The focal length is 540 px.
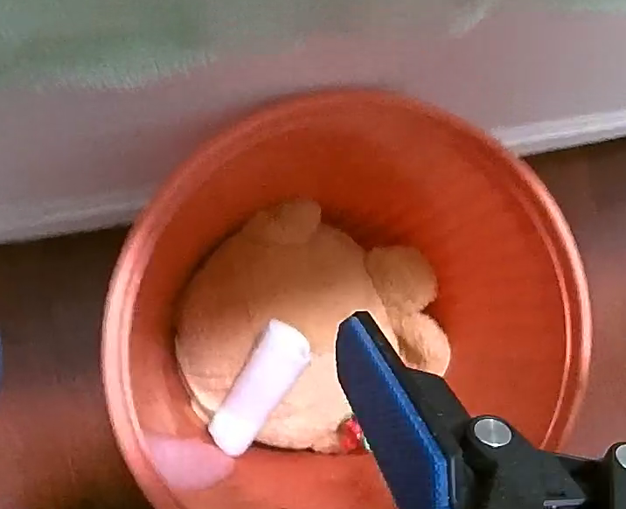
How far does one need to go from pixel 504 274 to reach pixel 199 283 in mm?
207

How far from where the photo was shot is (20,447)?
0.42 metres

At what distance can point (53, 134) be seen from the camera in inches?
8.66

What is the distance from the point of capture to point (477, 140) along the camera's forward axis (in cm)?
26.0

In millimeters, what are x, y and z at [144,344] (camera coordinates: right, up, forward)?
(-89, -50, 278)

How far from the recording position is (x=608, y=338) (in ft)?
1.99

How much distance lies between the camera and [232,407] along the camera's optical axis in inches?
12.99

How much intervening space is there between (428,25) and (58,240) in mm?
392

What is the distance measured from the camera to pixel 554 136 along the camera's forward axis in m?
0.49

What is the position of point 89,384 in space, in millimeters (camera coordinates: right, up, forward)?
(-193, -121, 442)

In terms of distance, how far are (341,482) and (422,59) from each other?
26.4 centimetres

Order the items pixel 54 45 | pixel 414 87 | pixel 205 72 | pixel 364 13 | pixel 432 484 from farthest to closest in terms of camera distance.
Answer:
pixel 414 87 → pixel 205 72 → pixel 364 13 → pixel 54 45 → pixel 432 484

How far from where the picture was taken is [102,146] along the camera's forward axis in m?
0.25

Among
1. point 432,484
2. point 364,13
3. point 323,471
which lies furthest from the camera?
point 323,471

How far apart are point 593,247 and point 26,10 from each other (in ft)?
2.20

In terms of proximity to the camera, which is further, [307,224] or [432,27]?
[307,224]

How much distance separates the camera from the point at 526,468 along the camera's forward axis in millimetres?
76

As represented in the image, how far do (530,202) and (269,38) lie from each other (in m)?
0.17

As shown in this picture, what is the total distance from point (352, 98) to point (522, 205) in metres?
0.11

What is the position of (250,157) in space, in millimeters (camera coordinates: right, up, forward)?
(-31, 48, 266)

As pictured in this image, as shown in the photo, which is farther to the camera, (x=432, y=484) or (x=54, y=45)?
(x=54, y=45)

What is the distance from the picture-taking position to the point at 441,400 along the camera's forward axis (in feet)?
0.31

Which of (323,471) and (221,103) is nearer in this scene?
(221,103)
